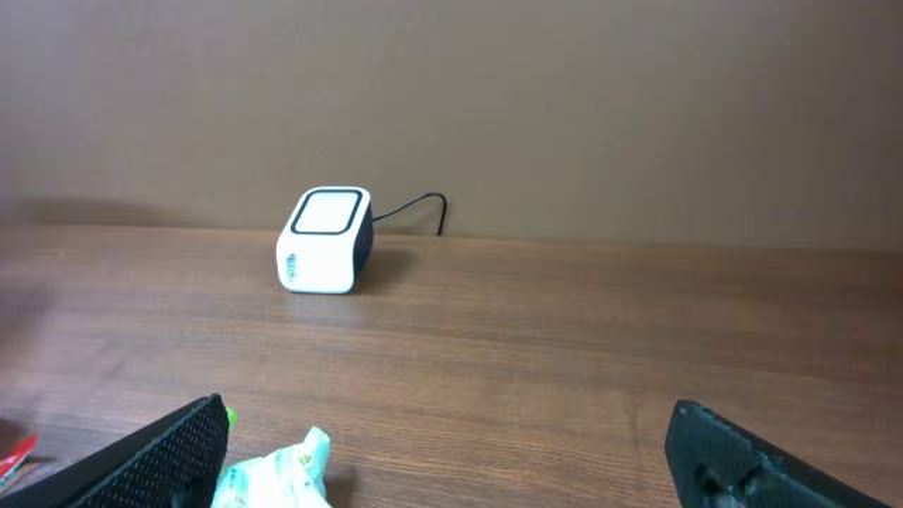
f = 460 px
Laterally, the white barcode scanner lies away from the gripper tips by 5.3in left.
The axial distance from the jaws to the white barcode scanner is 14.9in.
